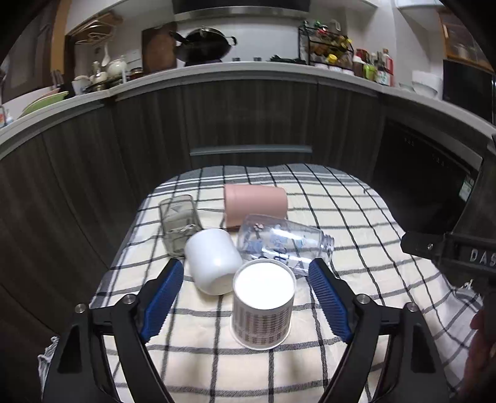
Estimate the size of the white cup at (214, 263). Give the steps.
Real size ≈ 8.5 cm
Endpoints: (202, 229), (226, 293)
Size in the image = √((226 - 202)² + (293 - 229)²) = 68 px
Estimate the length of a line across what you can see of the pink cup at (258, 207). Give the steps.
Real size ≈ 10.8 cm
Endpoints: (224, 207), (287, 207)
Size in the image = 287 - 224 = 63 px
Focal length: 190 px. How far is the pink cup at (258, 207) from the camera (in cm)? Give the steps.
Depth = focal length × real size / size in the image = 190 × 10.8 / 63 = 32.6 cm
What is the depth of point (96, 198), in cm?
62.8
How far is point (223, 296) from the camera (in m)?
0.229
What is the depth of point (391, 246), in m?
0.277
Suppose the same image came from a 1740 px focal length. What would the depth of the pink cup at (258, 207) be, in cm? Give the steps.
Depth = focal length × real size / size in the image = 1740 × 10.8 / 63 = 298.3 cm
